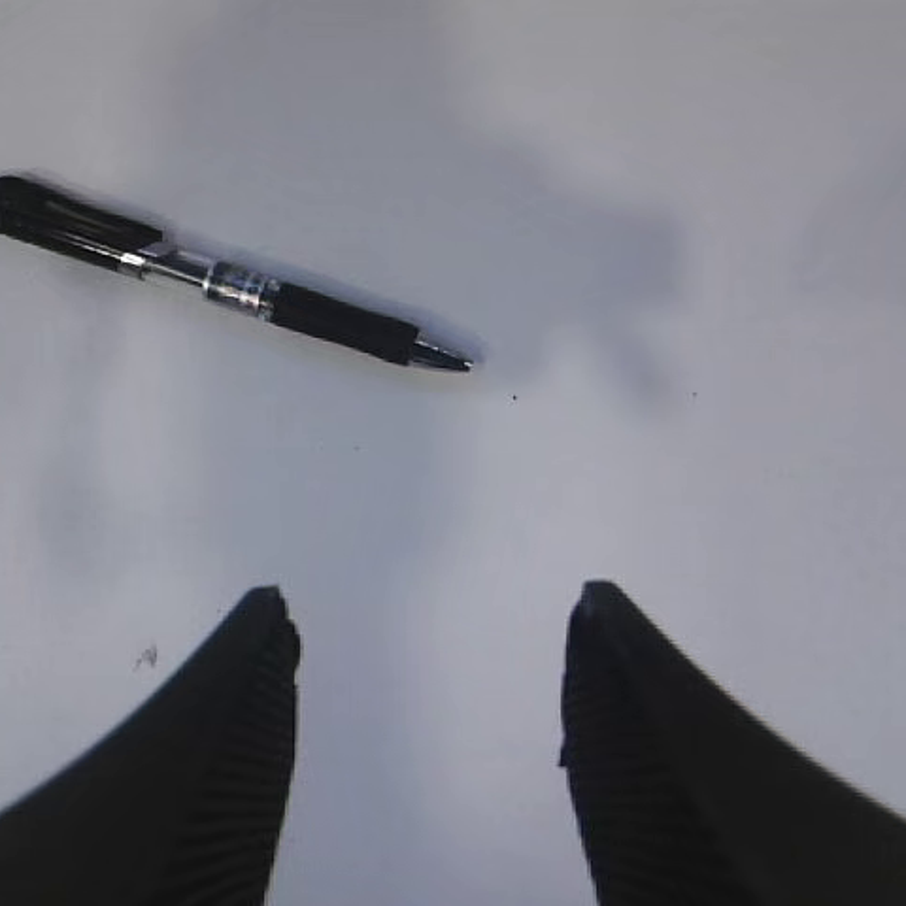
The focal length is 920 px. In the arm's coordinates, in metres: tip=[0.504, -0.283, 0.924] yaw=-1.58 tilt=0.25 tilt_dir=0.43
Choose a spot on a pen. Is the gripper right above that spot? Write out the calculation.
Pen: at (23, 208)
Going straight down, the gripper lands at: (466, 413)
Gap right in the picture ≈ -0.118 m
Gap up in the picture ≈ 0.054 m
Picture right, in the arm's axes = (cos(yaw), sin(yaw)) = (cos(-1.58), sin(-1.58)) = (-0.009, -1.000)
Picture up, in the arm's axes = (-sin(yaw), cos(yaw)) = (1.000, -0.009)
Move = gap right * picture right + gap up * picture up = -0.118 * (-0.009, -1.000) + 0.054 * (1.000, -0.009) = (0.055, 0.118) m
Goal = tip + move = (0.504, -0.283) + (0.055, 0.118) = (0.559, -0.165) m
Distance to move = sqrt(0.055^2 + 0.118^2) = 0.130 m
Lined up (within 0.02 m)? 0.130 >= 0.02, so no
